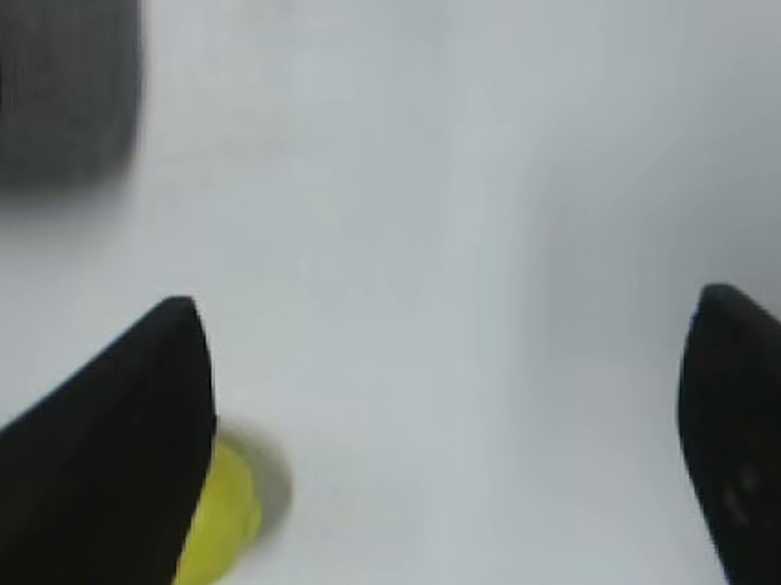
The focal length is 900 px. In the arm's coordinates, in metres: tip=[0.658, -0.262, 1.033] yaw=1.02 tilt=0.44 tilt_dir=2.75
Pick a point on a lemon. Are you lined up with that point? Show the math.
Lemon: at (228, 516)
Spot straight below the gripper: (482, 247)
Error right in the picture ≈ -0.096 m
Error up in the picture ≈ -0.099 m
Picture right, in the arm's axes = (cos(yaw), sin(yaw)) = (cos(1.02), sin(1.02)) = (0.523, 0.852)
Picture up, in the arm's axes = (-sin(yaw), cos(yaw)) = (-0.852, 0.523)
Move = error right × picture right + error up × picture up = -0.096 × (0.523, 0.852) + (-0.099) × (-0.852, 0.523) = (0.034, -0.134) m
Target = tip + move = (0.658, -0.262) + (0.034, -0.134) = (0.692, -0.396) m
Length of the move = √(0.034² + (-0.134)²) = 0.138 m
Lined up (within 0.02 m)? 0.138 ≥ 0.02, so no
